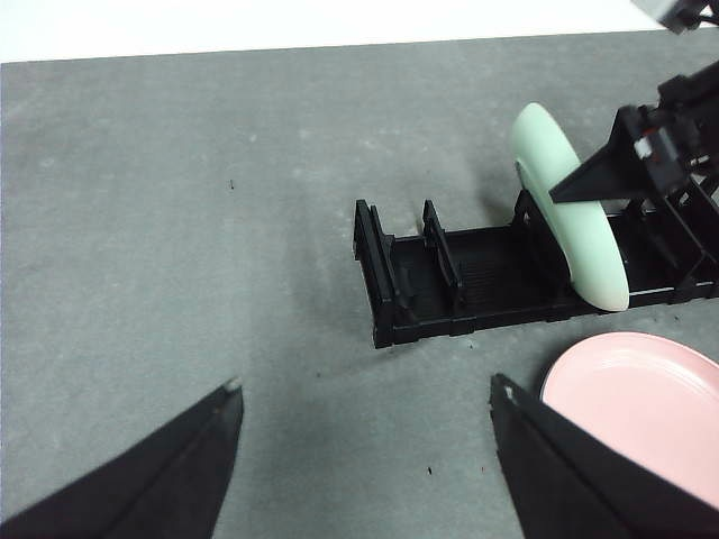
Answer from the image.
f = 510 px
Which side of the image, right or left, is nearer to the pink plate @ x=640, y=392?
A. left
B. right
B
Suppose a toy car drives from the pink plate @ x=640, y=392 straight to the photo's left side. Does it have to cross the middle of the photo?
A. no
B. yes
B
